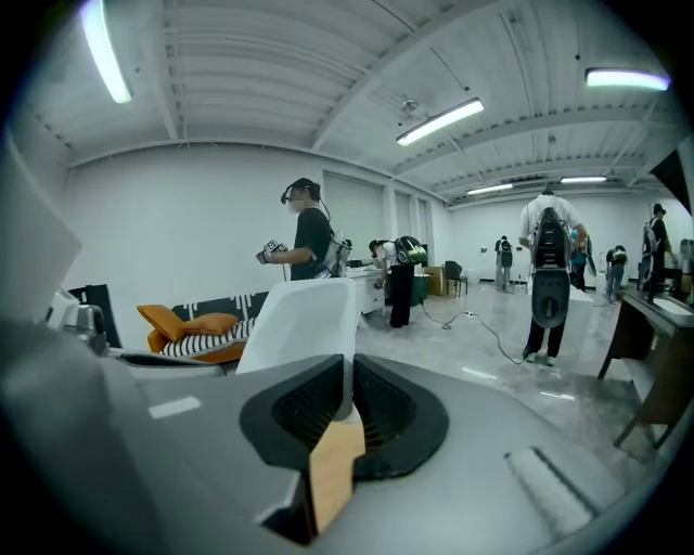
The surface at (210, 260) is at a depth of 1.577 metres.
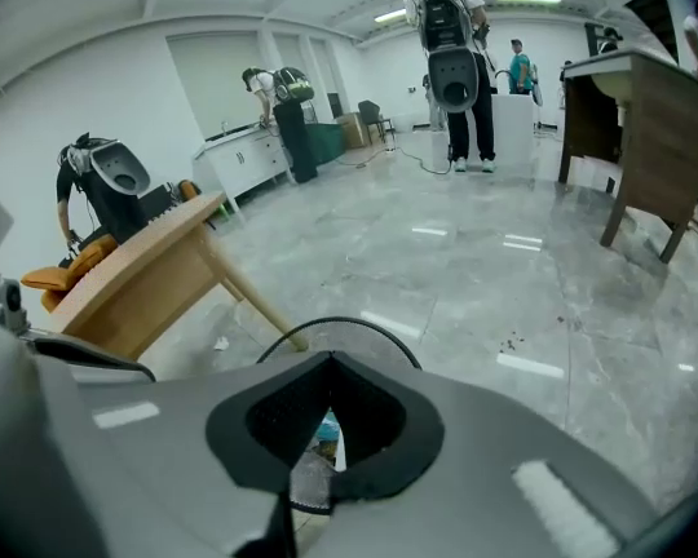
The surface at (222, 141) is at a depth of 1.449 metres.
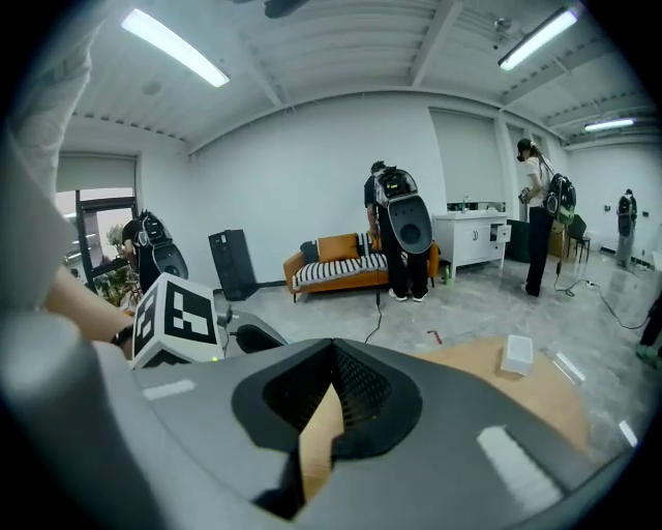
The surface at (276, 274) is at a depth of 2.359 metres.
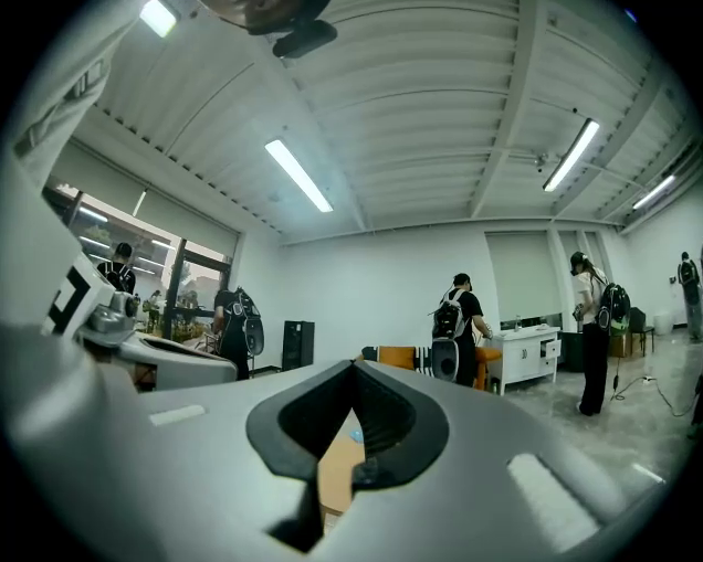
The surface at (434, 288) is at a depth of 2.431 metres.
